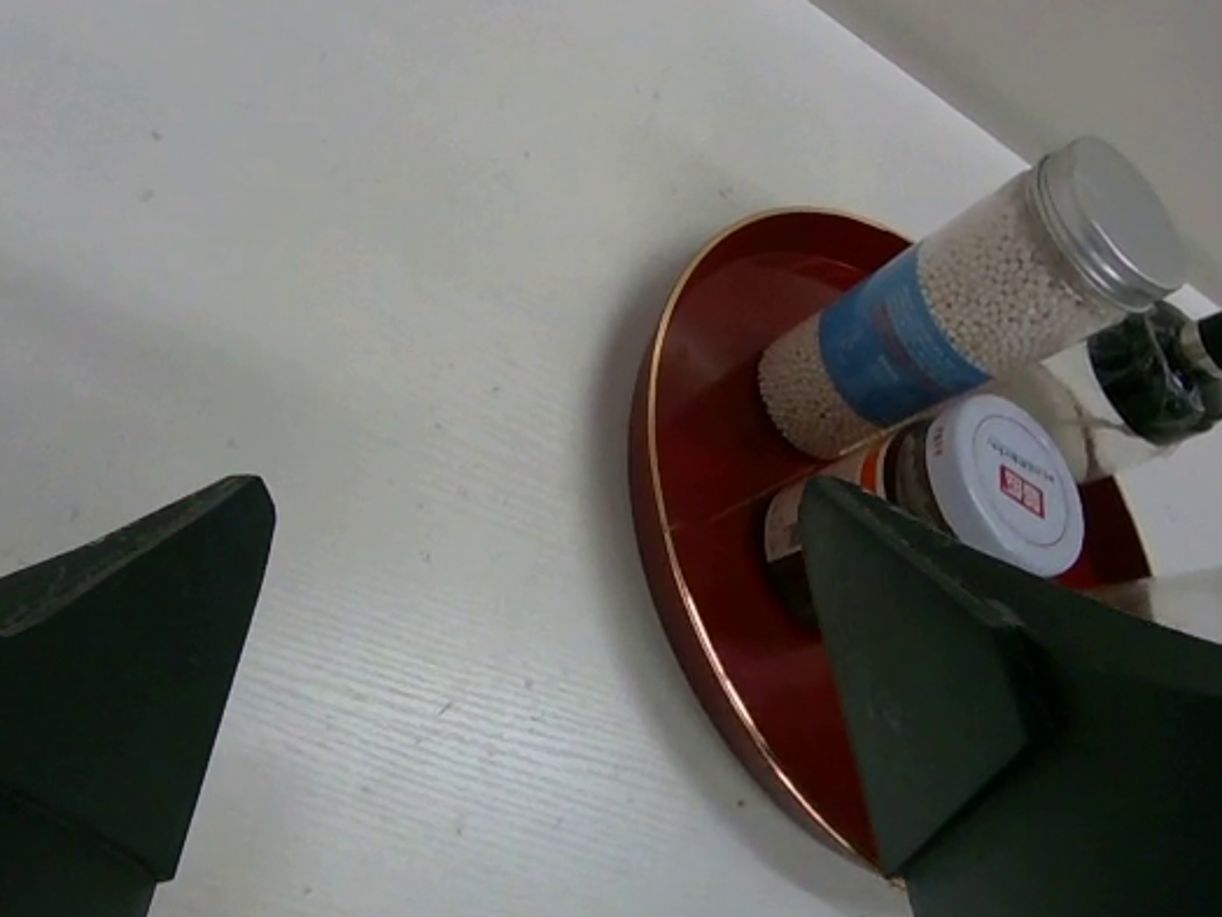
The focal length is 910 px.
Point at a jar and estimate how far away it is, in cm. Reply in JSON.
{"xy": [1073, 248], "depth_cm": 27.5}
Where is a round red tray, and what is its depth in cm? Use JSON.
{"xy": [710, 458], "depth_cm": 35.6}
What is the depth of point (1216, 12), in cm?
56.0
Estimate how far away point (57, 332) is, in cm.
25.4
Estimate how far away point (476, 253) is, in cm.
34.4
